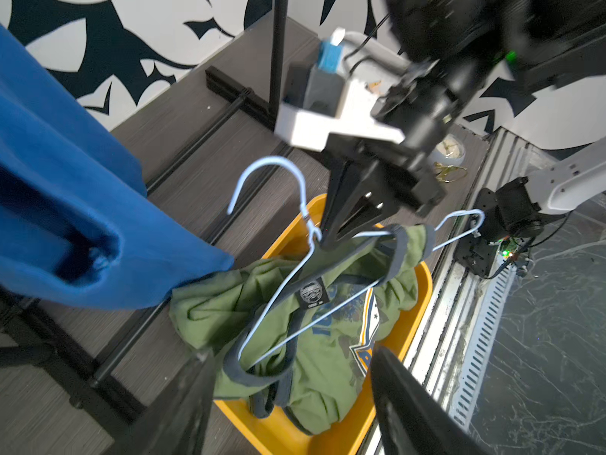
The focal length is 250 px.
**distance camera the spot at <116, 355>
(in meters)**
approximately 0.355 m

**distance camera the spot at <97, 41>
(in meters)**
approximately 0.424 m

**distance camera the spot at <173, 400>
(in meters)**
approximately 0.073 m

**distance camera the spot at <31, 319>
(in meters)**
approximately 0.351 m

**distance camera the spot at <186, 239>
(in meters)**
approximately 0.259 m

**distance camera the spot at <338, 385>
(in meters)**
approximately 0.356 m

